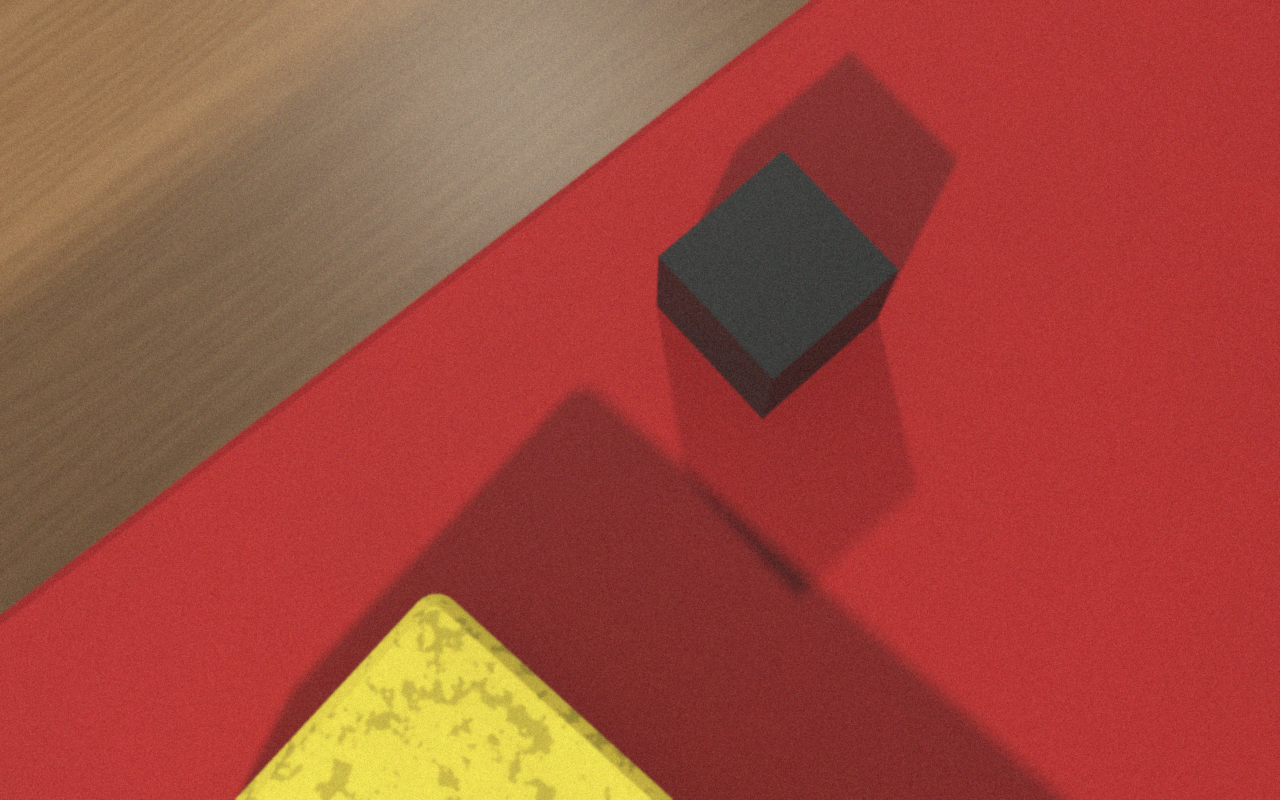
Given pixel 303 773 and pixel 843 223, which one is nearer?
pixel 303 773

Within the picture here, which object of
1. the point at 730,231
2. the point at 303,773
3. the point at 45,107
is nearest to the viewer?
the point at 303,773

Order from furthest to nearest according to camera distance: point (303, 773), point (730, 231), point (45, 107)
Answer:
1. point (45, 107)
2. point (730, 231)
3. point (303, 773)

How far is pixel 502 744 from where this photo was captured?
261 mm

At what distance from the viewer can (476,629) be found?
0.872 ft

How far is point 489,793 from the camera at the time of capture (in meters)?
0.259

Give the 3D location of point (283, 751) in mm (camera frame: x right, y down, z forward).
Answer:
(-48, 48, 262)

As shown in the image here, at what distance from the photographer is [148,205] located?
3.648ft

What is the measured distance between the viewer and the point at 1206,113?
32.5 cm

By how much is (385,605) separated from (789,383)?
0.238 feet

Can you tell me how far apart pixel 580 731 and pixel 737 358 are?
0.066m

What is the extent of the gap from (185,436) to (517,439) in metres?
0.802

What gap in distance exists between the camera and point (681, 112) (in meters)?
0.325

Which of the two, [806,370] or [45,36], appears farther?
[45,36]

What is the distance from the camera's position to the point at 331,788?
0.259 meters

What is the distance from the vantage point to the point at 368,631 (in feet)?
0.997

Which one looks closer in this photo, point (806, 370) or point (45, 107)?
point (806, 370)

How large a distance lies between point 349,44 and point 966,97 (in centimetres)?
85.6

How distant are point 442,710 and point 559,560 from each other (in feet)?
0.163

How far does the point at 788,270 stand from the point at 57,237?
89.3 centimetres

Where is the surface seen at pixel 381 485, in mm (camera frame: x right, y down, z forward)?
(-41, 14, 310)

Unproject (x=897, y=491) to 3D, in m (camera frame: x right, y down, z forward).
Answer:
(0.041, 0.015, 0.309)

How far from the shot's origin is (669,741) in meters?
0.300
